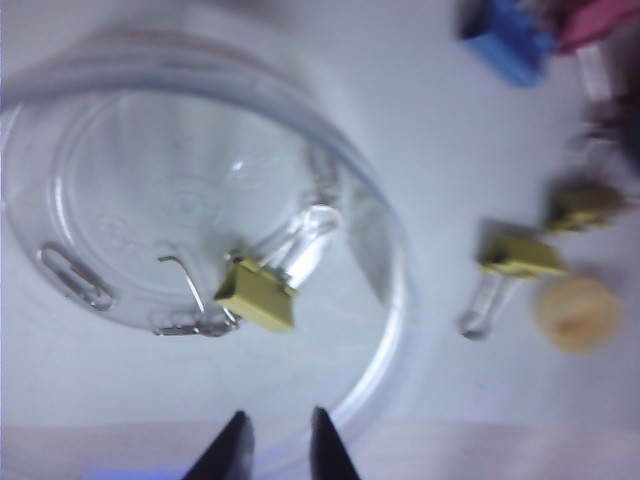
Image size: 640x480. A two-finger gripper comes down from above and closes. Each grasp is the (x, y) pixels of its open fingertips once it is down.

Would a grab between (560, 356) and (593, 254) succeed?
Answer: Yes

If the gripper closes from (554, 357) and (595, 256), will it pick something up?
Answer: Yes

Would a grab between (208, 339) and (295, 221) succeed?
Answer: Yes

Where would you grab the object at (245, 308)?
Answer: [[225, 322], [294, 251]]

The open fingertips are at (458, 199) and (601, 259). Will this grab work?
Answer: No

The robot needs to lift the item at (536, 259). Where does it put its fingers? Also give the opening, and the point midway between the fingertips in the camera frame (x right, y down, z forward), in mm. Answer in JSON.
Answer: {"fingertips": [[458, 250], [572, 260]], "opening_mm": 52, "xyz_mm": [73, 5, 176]}

